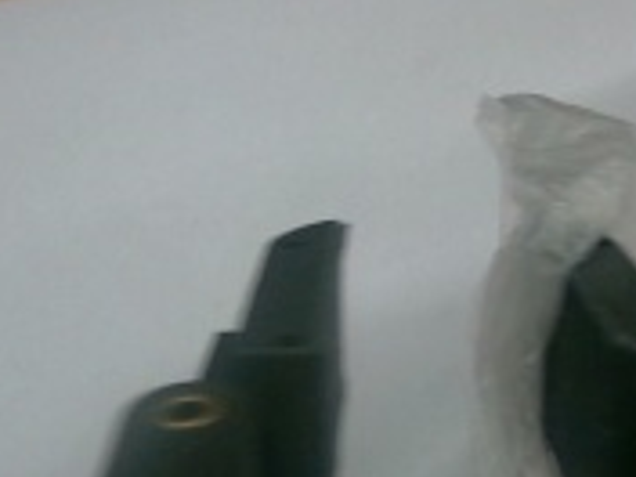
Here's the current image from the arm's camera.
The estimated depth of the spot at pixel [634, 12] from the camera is 352 millimeters.
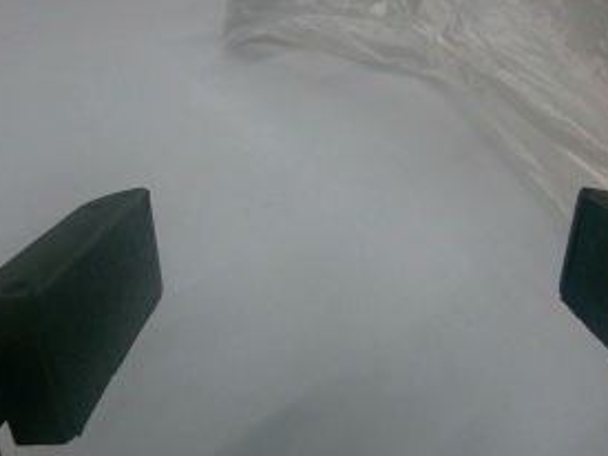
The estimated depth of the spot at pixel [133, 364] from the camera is 134 millimeters.
